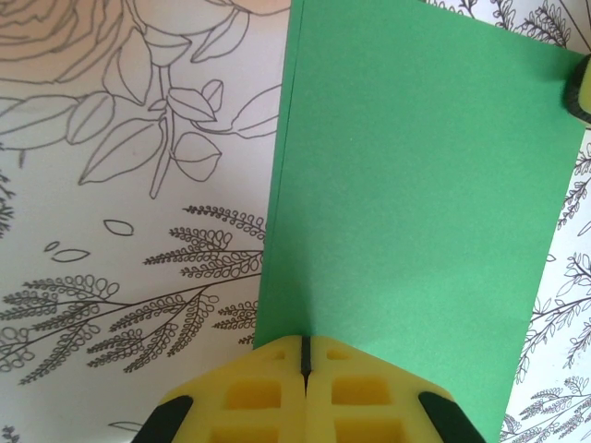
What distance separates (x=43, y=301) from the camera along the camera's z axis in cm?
6.9

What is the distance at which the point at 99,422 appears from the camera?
80 mm

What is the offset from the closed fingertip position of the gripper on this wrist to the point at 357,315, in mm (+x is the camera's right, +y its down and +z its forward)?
(14, -9, 4)

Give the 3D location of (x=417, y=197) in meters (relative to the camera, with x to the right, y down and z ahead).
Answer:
(0.031, -0.007, 0.093)

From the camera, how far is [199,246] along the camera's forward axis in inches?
3.04

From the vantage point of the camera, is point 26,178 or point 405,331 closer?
point 26,178

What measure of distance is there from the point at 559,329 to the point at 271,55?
141 millimetres

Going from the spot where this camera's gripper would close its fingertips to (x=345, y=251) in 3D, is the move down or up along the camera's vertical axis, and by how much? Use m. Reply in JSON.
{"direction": "up", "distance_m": 0.027}

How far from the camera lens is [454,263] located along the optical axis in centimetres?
10.5

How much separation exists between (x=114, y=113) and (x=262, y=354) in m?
0.057

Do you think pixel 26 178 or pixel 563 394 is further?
pixel 563 394

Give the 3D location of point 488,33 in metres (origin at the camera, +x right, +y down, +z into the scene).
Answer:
(0.046, -0.046, 0.087)

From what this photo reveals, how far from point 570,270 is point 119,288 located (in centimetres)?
14.3

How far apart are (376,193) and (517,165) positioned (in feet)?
0.154

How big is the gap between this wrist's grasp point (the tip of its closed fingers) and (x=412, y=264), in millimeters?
38

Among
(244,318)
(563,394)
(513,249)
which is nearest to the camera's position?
(244,318)

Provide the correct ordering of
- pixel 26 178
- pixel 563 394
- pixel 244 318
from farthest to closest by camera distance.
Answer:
pixel 563 394, pixel 244 318, pixel 26 178

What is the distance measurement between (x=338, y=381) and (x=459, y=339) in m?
0.063

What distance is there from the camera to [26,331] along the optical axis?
70mm

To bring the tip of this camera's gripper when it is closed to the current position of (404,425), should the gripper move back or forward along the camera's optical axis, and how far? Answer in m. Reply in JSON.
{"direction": "back", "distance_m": 0.037}

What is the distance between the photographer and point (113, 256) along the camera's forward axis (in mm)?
71

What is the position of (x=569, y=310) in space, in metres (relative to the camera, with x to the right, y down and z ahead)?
(0.101, 0.033, 0.133)

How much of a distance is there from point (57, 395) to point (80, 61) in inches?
2.65

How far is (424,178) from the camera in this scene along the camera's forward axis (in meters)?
0.093

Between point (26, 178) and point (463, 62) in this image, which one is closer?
point (26, 178)

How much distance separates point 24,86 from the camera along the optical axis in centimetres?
5.9

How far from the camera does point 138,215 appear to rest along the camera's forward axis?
0.071 m
